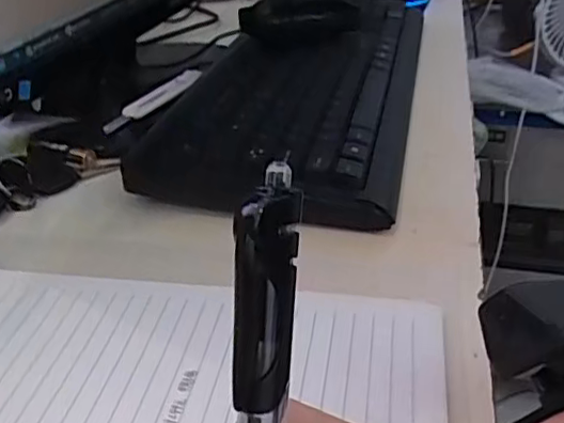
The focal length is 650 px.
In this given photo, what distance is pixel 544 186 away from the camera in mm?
1042

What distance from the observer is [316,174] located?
0.376 metres

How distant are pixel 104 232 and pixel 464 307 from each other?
0.666ft

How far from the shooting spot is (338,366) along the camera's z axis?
0.287m

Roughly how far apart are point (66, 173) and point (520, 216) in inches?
33.76

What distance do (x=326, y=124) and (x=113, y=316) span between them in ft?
0.675

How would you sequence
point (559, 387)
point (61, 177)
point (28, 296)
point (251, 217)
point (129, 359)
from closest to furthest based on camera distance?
1. point (251, 217)
2. point (559, 387)
3. point (129, 359)
4. point (28, 296)
5. point (61, 177)

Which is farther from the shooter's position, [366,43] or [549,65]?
[549,65]

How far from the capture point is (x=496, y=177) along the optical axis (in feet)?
3.436

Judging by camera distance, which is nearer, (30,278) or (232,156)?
(30,278)

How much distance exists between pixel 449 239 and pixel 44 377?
22.5cm

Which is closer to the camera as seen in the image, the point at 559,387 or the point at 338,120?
the point at 559,387

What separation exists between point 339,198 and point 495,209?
78.1 centimetres

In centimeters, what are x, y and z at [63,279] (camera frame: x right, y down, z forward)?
(-10.9, 3.4, 32.8)

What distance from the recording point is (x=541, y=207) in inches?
42.29

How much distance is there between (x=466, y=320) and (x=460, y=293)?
0.025m

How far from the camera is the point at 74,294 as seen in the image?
1.035 ft

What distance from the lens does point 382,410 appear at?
25.4 centimetres

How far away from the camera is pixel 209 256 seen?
34.9cm

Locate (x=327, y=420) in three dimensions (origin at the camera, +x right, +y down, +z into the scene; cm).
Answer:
(1.2, 5.6, 17.2)

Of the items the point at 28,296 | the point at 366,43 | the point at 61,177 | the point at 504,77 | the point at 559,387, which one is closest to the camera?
the point at 559,387

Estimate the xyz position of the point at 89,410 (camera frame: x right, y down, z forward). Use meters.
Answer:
(-0.076, 0.078, 0.257)

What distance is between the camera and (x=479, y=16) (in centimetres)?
112.3
